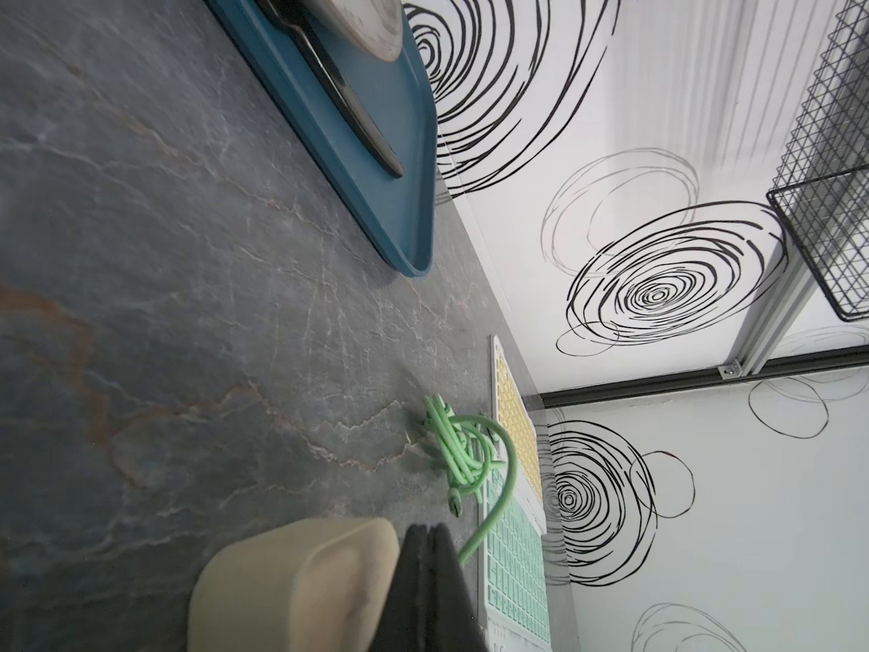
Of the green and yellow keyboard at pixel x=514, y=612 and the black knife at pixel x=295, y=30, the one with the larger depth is the green and yellow keyboard.
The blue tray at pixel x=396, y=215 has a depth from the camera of 8.8 in.
